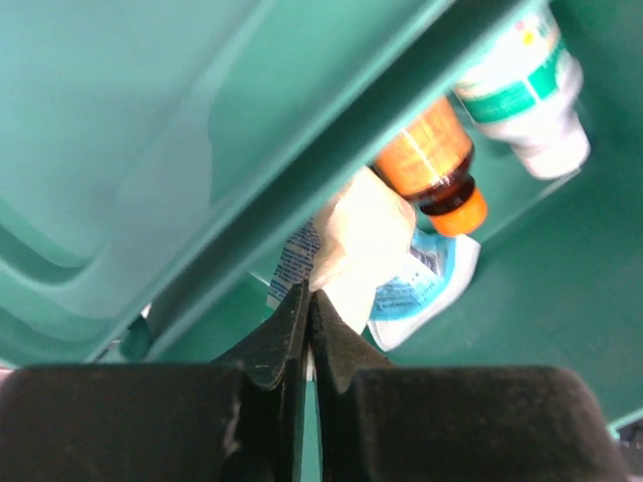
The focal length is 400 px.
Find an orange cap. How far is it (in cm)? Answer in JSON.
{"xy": [460, 221], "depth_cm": 19.5}
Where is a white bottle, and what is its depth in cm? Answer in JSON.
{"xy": [520, 89], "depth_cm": 15.4}
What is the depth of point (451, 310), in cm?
22.8
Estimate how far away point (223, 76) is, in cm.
9.6
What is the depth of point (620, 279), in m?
0.177
